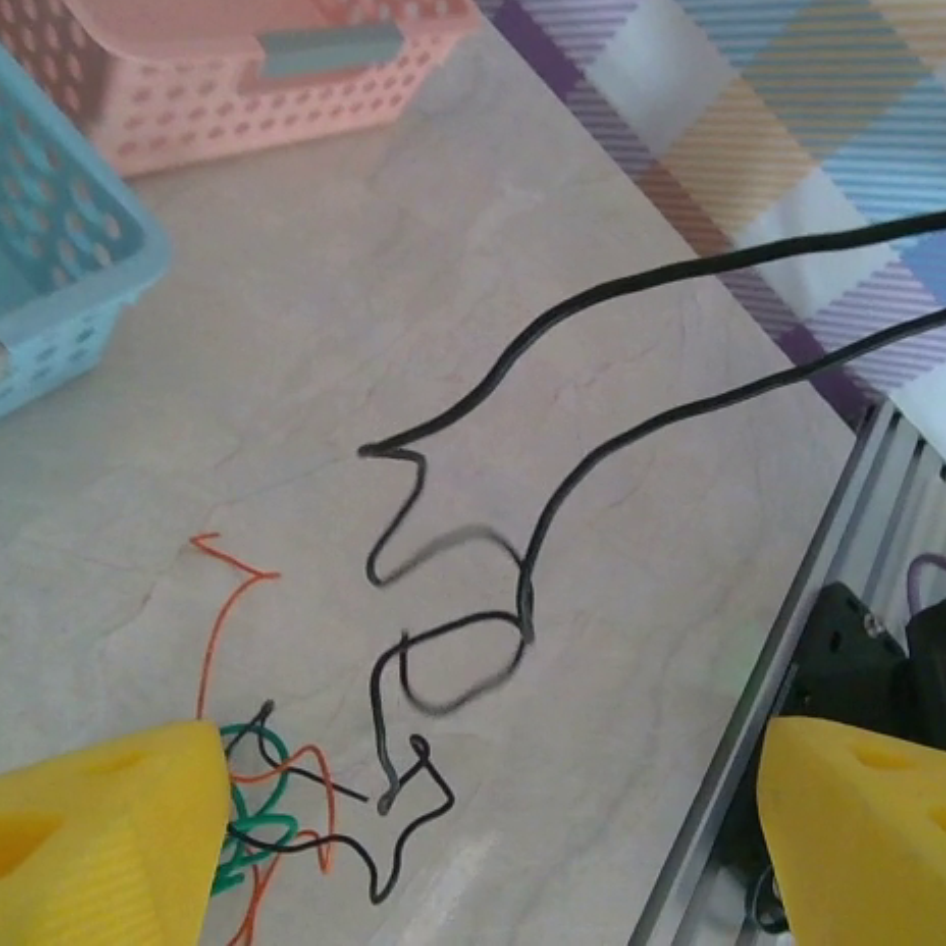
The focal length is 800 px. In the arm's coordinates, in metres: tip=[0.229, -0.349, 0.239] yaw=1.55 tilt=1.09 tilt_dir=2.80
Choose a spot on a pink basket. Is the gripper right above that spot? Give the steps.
Pink basket: at (178, 64)
Spot straight below the gripper: (139, 878)
Offset right in the picture ~ -0.057 m (measured in the arm's xy plane; from this camera angle, the point appears right of the landing spot)
Offset up in the picture ~ 0.260 m
Picture right, in the arm's axes = (cos(yaw), sin(yaw)) = (cos(1.55), sin(1.55)) = (0.021, 1.000)
Picture up, in the arm's axes = (-sin(yaw), cos(yaw)) = (-1.000, 0.021)
Move = offset right * picture right + offset up * picture up = -0.057 * (0.021, 1.000) + 0.260 * (-1.000, 0.021) = (-0.261, -0.052) m
New position = tip + move = (0.229, -0.349) + (-0.261, -0.052) = (-0.032, -0.401) m
Distance to move = sqrt((-0.261)**2 + (-0.052)**2) = 0.266 m
Lined up (within 0.02 m)? 0.266 >= 0.02, so no
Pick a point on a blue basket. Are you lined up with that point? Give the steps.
Blue basket: at (1, 247)
Spot straight below the gripper: (139, 878)
Offset right in the picture ~ -0.098 m
Offset up in the picture ~ 0.214 m
Picture right, in the arm's axes = (cos(yaw), sin(yaw)) = (cos(1.55), sin(1.55)) = (0.021, 1.000)
Picture up, in the arm's axes = (-sin(yaw), cos(yaw)) = (-1.000, 0.021)
Move = offset right * picture right + offset up * picture up = -0.098 * (0.021, 1.000) + 0.214 * (-1.000, 0.021) = (-0.216, -0.094) m
New position = tip + move = (0.229, -0.349) + (-0.216, -0.094) = (0.013, -0.443) m
Distance to move = sqrt((-0.216)**2 + (-0.094)**2) = 0.236 m
Lined up (within 0.02 m)? 0.236 >= 0.02, so no
